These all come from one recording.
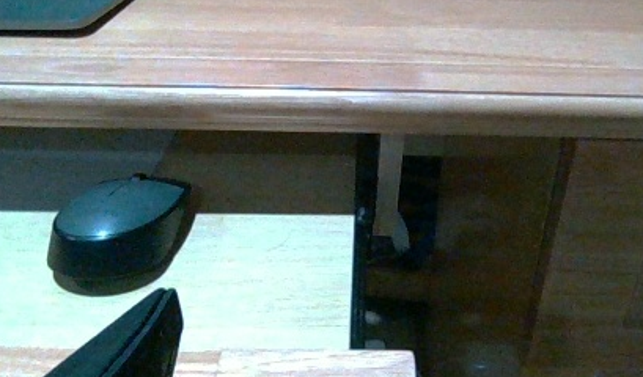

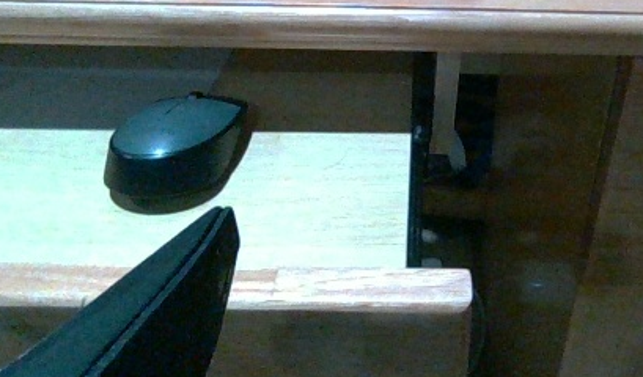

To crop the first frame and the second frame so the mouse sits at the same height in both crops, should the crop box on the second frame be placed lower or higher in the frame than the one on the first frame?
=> Higher
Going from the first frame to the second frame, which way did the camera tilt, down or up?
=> Down
